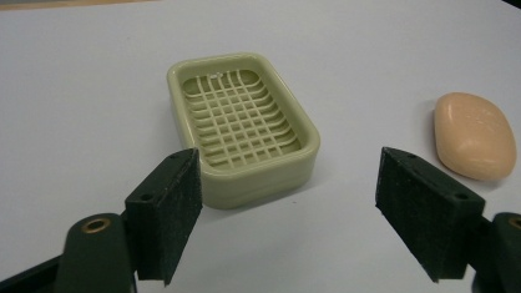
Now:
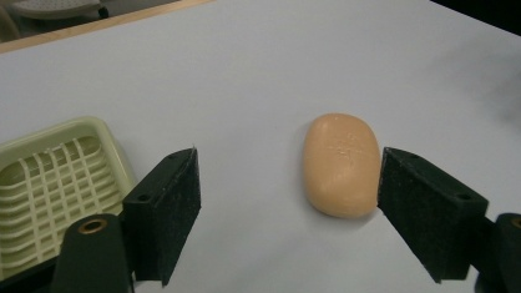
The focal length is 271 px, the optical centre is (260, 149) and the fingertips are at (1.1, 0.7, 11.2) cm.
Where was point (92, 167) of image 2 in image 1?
[253, 95]
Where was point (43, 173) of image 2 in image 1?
[213, 91]
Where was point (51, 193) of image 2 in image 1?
[224, 107]
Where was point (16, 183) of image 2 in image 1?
[195, 94]
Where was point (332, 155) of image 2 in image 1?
[471, 123]
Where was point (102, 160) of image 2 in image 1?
[262, 90]
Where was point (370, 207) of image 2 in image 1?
[504, 173]
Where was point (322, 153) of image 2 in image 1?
[459, 120]
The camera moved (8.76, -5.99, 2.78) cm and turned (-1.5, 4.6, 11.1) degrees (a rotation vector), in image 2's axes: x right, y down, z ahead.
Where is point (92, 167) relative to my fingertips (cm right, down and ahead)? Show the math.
Match in image 1: (253, 95)
Lens distortion: small
With the camera's turn undone = (253, 95) rotated by (1.5, -4.6, -11.1) degrees = (220, 92)
Shift in x = 220 − 92 = 128 px
Pixels from centre = 220 − 260 = -40 px
Depth = (focal length × move right − pixels from centre × move ahead) / shift = (271 × 8.76 − (-40) × 2.78) / 128 = (2373.96 − (-111.2)) / 128 = 2485.16 / 128 = 19.4 cm
Right of the camera = (x − centre x) × depth / focal length = (92 − 260) × 19.4 / 271 = -12.0 cm
Down from the camera = (y − centre y) × depth / focal length = (167 − 149) × 19.4 / 271 = 1.3 cm
Offset = (right, down, depth) − fingertips = (-12.0, 1.3, 19.4) − (1.1, 0.7, 11.2) = (-13.1, 0.6, 8.2) cm
Between the fingers? no
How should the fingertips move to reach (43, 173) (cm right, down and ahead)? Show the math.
Match in image 1: (213, 91)
Lens distortion: small
With the camera's turn undone = (213, 91) rotated by (1.5, -4.6, -11.1) degrees = (179, 95)
Shift in x = 179 − 43 = 136 px
Pixels from centre = 179 − 260 = -81 px
Depth = (focal length × move right − pixels from centre × move ahead) / shift = (271 × 8.76 − (-81) × 2.78) / 136 = (2373.96 − (-225.18)) / 136 = 2599.14 / 136 = 19.1 cm
Right of the camera ≈ -15.5 cm
Down from the camera ≈ 1.8 cm
Offset = (right, down, depth) − fingertips = (-15.5, 1.8, 19.1) − (1.1, 0.7, 11.2) = (-16.6, 1.1, 7.9) cm
Between the fingers? no
